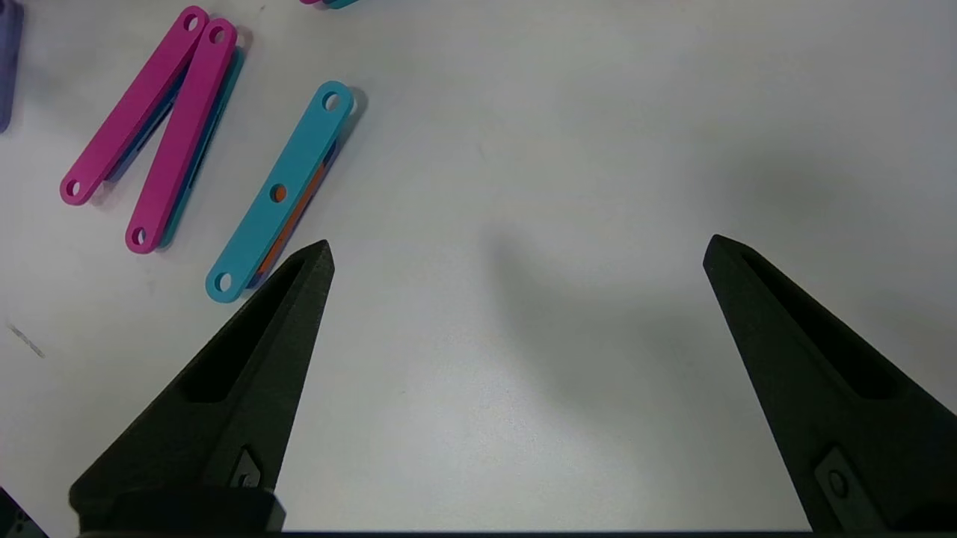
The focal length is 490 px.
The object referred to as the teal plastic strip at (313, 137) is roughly five inches long.
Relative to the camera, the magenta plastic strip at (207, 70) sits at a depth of ten inches.
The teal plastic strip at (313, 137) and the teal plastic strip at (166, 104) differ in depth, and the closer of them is the teal plastic strip at (313, 137).
